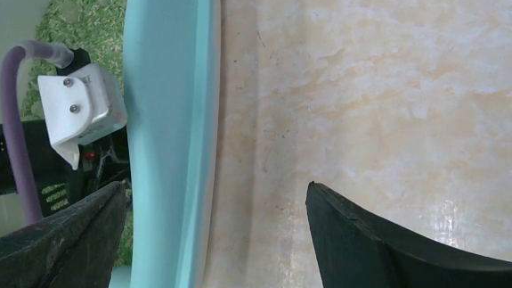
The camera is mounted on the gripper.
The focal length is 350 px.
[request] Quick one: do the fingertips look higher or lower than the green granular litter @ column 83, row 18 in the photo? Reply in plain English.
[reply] In the photo, the fingertips appear lower than the green granular litter @ column 83, row 18.
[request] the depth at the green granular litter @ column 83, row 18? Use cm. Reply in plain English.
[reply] That's 49.0cm.
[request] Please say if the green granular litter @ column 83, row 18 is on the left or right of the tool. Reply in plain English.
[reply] Left, that's it.
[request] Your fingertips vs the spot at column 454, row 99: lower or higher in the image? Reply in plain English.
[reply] In the image, the fingertips appear lower than the spot at column 454, row 99.
